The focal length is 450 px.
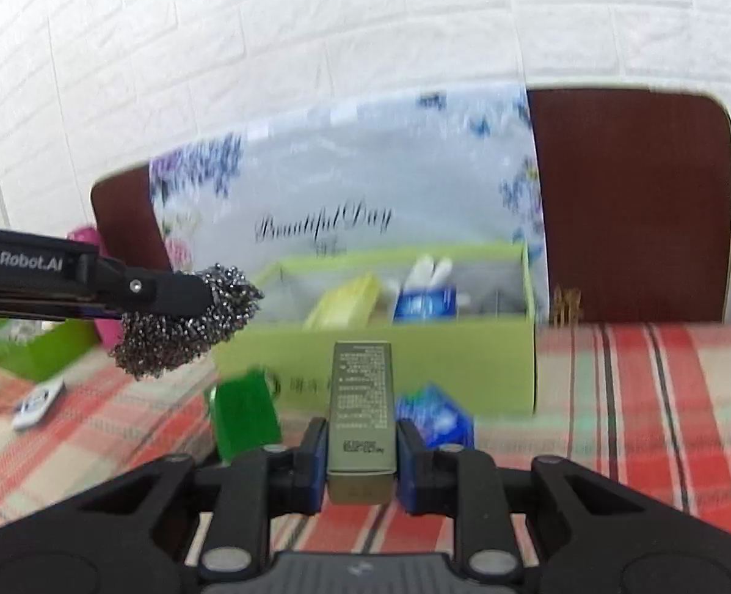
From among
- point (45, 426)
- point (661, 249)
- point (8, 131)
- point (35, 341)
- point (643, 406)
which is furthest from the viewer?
point (8, 131)

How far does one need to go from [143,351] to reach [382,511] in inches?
7.30

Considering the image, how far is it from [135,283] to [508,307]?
38.4 cm

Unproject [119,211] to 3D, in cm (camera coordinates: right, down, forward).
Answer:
(-37.5, -13.5, 61.4)

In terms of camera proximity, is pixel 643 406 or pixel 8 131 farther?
pixel 8 131

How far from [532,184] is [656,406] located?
234 millimetres

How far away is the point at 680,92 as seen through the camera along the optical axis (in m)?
0.322

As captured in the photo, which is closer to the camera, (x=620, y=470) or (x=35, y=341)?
(x=620, y=470)

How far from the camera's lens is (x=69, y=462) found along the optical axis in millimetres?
370

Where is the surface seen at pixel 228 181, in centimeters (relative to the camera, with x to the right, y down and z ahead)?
(-16.5, -14.0, 52.0)

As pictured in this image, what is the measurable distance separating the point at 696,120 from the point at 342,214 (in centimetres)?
38.7

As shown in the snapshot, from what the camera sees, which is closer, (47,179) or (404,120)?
(404,120)

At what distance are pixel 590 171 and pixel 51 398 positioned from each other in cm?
66.6

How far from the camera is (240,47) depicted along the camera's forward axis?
0.470m

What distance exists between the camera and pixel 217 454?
0.341 metres

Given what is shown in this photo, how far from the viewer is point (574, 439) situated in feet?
0.979

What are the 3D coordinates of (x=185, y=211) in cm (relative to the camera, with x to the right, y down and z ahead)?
(-23.4, -11.4, 55.6)

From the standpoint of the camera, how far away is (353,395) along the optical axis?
13.7 cm

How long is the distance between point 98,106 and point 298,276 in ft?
1.433

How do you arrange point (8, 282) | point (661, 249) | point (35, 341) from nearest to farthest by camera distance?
point (8, 282) → point (661, 249) → point (35, 341)

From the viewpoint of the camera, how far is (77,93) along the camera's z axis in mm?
574

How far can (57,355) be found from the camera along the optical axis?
1.908ft

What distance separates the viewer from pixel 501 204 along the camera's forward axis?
427 millimetres
